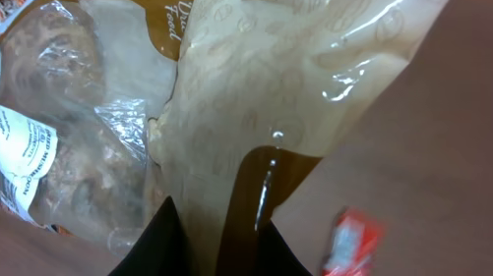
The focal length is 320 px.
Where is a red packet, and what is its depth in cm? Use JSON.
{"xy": [358, 235], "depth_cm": 25.1}
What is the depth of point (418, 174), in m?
0.266
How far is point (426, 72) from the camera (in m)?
0.295
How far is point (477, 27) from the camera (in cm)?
31.0
